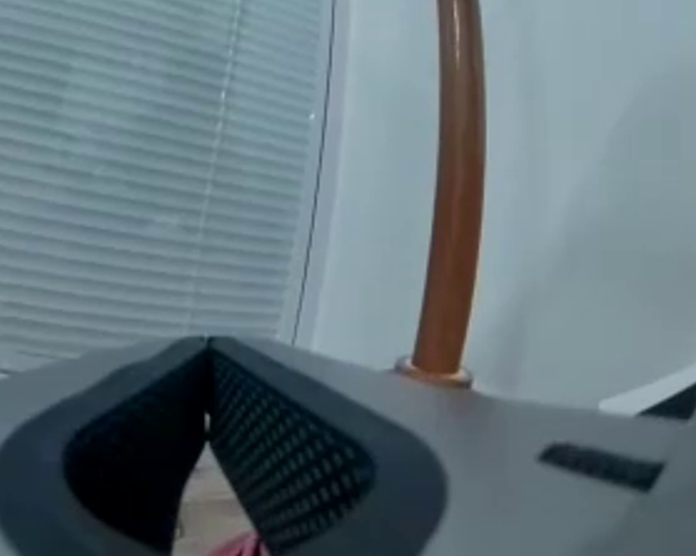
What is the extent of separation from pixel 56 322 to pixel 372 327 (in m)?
0.42

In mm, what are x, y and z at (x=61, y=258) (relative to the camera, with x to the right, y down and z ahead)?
(-330, -4, 364)

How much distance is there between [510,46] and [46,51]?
580mm

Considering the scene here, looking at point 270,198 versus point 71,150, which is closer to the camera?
point 71,150

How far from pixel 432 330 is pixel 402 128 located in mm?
368

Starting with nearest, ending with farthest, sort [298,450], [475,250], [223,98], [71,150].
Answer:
[298,450] → [475,250] → [71,150] → [223,98]

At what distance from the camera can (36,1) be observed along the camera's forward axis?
0.832ft

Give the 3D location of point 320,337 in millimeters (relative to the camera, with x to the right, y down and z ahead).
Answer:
(-39, 91, 599)

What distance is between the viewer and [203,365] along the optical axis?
0.10 metres

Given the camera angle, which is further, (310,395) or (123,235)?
(123,235)

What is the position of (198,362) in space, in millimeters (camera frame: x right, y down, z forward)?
(-38, 24, 99)

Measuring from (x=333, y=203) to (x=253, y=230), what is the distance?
0.12 m

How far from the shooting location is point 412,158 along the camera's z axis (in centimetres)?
52.9

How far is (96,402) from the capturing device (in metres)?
0.07

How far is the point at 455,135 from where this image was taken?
0.755 feet

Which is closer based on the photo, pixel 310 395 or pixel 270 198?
pixel 310 395

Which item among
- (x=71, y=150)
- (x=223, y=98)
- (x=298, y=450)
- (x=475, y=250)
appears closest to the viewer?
(x=298, y=450)

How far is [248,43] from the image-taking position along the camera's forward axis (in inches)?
17.30

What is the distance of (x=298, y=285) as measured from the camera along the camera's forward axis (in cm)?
56.2

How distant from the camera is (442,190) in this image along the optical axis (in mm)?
239

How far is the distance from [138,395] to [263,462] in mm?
35

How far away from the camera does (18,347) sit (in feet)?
1.17

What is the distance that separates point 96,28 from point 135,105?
116 mm
